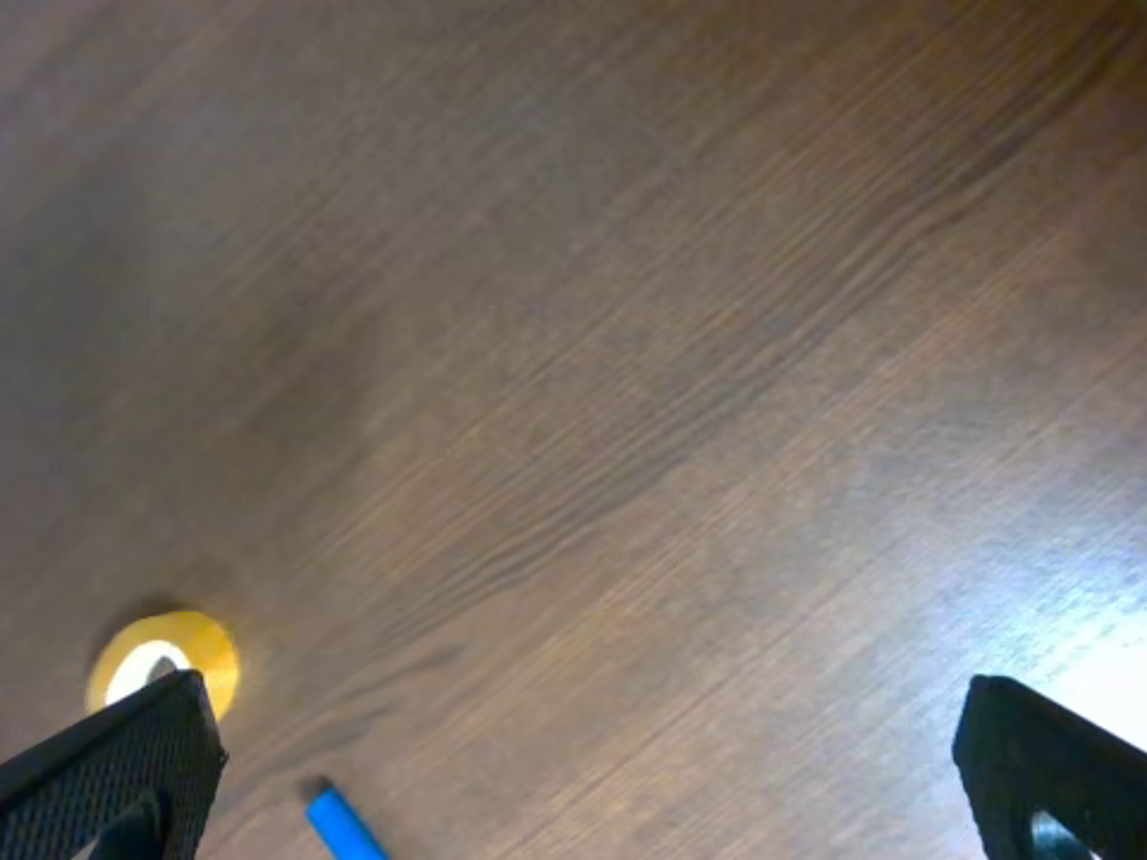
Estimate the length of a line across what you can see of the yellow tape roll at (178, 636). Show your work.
Physical size ≈ 5.5 cm
Opposite edges: (98, 659), (237, 666)
Apparent size = √((237 − 98)² + (666 − 659)²) = 139 px
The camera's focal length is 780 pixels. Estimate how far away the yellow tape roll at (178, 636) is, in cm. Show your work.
Depth = focal length × physical size ÷ apparent size = 780 × 5.5 ÷ 139 = 30.9 cm
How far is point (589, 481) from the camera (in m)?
0.31
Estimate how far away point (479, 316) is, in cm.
32.2
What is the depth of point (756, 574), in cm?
30.3
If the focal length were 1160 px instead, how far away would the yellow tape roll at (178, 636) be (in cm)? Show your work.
Depth = focal length × physical size ÷ apparent size = 1160 × 5.5 ÷ 139 = 45.9 cm
